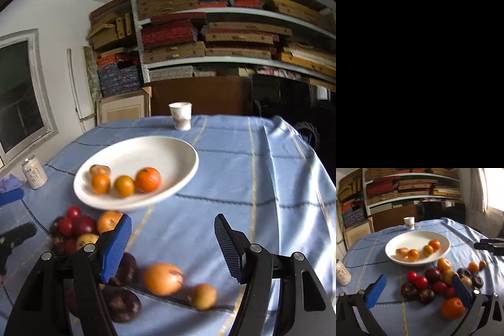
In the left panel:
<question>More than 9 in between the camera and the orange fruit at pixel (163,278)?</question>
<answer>no</answer>
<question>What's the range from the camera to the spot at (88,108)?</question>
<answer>1.502 m, roughly.</answer>
